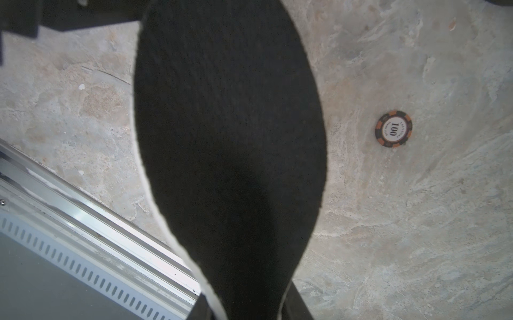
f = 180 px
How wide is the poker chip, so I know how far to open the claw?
about 1.7 inches

